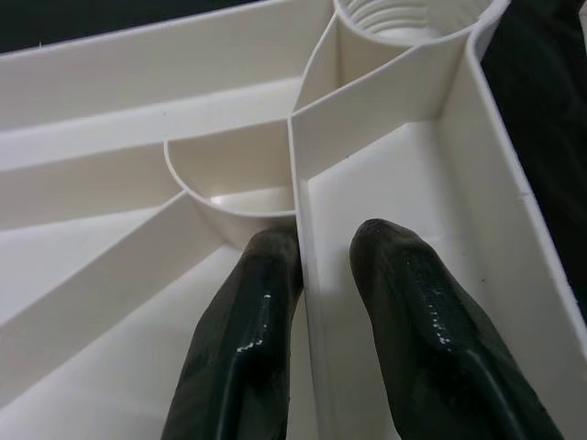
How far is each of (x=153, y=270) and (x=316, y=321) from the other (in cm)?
5.9

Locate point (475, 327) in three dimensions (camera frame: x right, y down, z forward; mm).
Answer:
(28, 17, 57)

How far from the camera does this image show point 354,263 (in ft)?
0.31

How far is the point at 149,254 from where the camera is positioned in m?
0.12

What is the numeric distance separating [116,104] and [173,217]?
7.3cm

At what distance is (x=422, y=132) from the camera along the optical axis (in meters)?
0.12

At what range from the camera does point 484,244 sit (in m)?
0.10

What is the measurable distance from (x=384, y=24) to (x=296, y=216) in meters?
0.08

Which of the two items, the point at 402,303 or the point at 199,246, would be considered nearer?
the point at 402,303

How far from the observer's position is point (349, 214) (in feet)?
0.38

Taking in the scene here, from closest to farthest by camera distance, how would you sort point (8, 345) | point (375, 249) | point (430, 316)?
1. point (430, 316)
2. point (375, 249)
3. point (8, 345)

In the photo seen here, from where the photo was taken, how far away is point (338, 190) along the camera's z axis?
4.73 inches

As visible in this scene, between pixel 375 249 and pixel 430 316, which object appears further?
pixel 375 249

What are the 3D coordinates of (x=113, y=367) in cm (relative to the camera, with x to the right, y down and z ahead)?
(-5.9, 4.8, 11.9)

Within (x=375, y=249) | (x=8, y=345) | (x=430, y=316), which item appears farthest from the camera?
(x=8, y=345)

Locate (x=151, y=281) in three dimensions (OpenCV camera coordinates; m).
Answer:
(-0.048, 0.021, 0.121)

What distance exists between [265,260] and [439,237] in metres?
0.06

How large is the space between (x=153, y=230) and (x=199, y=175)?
0.02 m

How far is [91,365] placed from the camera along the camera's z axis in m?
0.12

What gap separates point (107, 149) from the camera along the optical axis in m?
0.12

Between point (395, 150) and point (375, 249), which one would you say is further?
point (395, 150)

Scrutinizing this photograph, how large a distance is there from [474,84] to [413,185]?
0.108 ft

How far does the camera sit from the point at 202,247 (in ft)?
0.40
